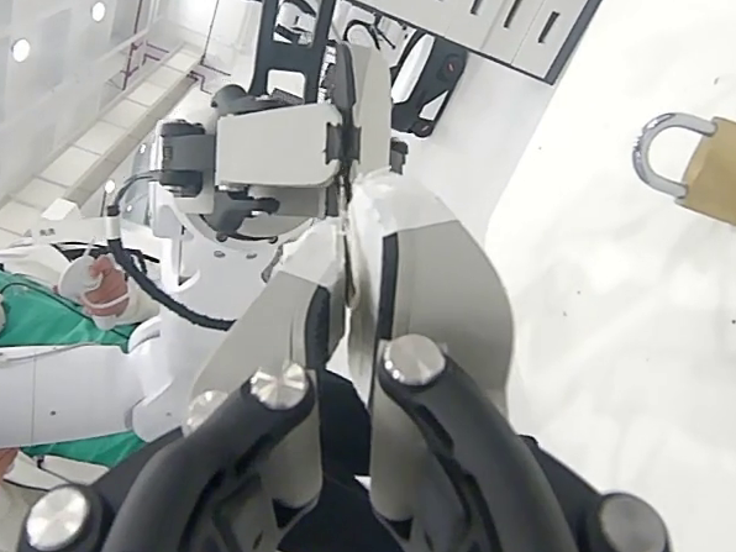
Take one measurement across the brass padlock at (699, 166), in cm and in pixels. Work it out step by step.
Physical size ≈ 4.5 cm
Edge pixels: (684, 208), (718, 116)
Apparent size = sqrt((718 - 684)^2 + (208 - 116)^2) = 98 px
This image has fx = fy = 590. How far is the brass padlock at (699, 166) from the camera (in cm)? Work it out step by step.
Distance from the camera = focal length * physical size / apparent size = 590 * 4.5 / 98 = 27.1 cm
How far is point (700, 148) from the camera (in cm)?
28.0
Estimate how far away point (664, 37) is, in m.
0.393
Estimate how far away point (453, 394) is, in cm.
8.4
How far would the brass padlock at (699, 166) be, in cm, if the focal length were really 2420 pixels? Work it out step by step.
Distance from the camera = focal length * physical size / apparent size = 2420 * 4.5 / 98 = 111.1 cm
